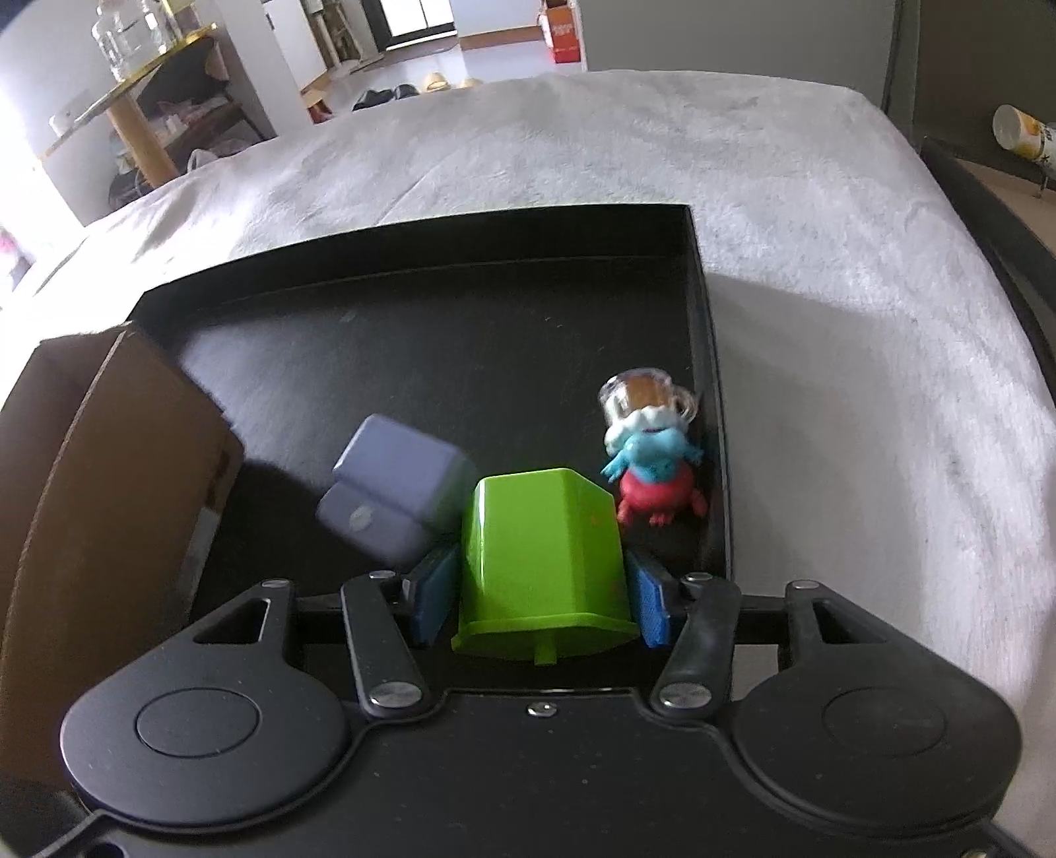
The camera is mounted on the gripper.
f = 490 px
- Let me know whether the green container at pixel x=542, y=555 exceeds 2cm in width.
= Yes
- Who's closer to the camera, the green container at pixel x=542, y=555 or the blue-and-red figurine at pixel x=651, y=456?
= green container
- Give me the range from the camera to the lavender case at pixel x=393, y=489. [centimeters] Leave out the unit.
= 15.8
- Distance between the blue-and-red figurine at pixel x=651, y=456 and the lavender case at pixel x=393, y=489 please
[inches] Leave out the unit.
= 3.5
